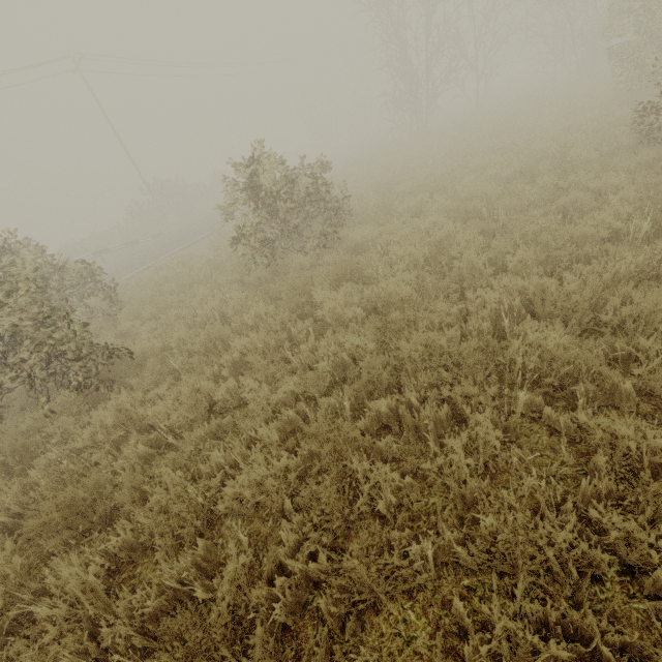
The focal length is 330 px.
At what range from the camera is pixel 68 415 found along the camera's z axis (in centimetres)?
530

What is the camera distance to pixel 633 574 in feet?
6.78

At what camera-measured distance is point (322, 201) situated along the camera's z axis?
27.8 ft

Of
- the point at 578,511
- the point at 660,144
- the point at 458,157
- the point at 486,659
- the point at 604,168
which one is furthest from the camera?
the point at 458,157

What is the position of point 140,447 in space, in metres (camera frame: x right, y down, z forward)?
(-2.34, 1.42, 4.05)

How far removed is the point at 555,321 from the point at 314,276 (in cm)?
469

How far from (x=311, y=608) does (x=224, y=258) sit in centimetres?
1025

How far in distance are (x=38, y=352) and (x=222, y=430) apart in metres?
3.24

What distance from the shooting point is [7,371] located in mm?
5289

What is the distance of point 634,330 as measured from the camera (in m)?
3.65

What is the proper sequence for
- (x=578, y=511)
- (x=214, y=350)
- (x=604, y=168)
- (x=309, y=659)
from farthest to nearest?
(x=604, y=168)
(x=214, y=350)
(x=578, y=511)
(x=309, y=659)

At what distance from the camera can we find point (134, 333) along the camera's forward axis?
7.86 metres

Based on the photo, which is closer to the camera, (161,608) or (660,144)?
(161,608)

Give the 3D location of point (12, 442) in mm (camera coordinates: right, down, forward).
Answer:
(-4482, 1567, 4664)

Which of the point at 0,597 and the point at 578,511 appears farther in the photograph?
the point at 0,597

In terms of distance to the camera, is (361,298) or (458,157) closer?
(361,298)

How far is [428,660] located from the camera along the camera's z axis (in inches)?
80.1

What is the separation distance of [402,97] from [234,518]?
2683 cm

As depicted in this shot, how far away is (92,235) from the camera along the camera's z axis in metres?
25.0

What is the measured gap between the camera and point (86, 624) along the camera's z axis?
105 inches

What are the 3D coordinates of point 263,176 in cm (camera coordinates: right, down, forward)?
(-153, -350, 750)

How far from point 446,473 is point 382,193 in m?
11.0

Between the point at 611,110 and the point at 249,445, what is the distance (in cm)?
1447
